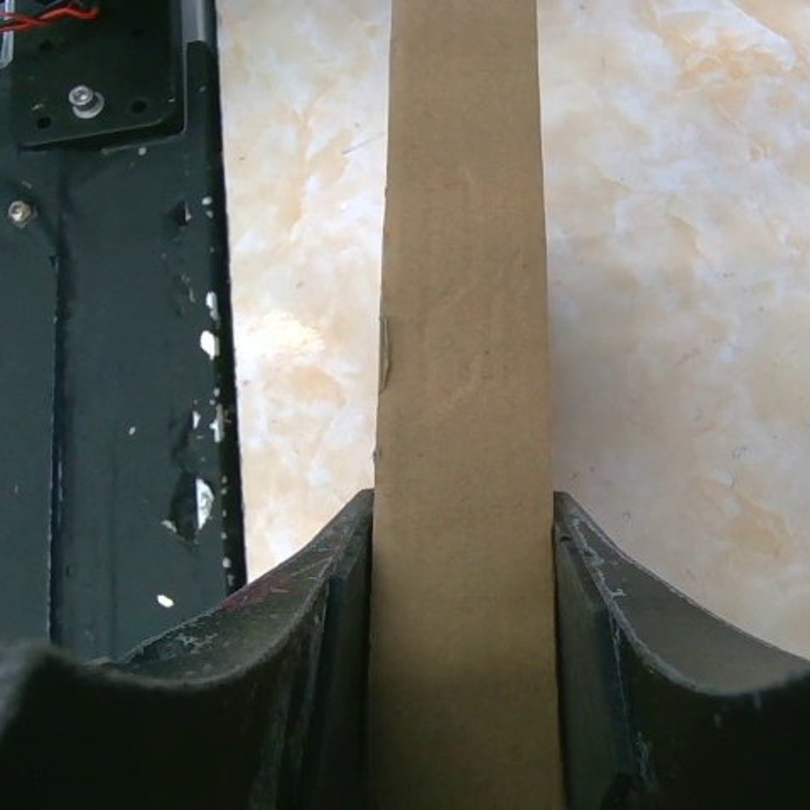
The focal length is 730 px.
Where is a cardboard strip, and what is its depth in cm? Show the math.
Location: (464, 648)
Opposite edges: (378, 406), (548, 402)
Span in pixels = √((548 − 378)² + (406 − 402)²) = 170 px
Actual span ≈ 2.9 cm
Distance = focal length × actual span / span in pixels = 730 × 2.9 / 170 = 12.5 cm
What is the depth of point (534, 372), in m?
0.13
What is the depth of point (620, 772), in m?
0.07
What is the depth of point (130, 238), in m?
0.29
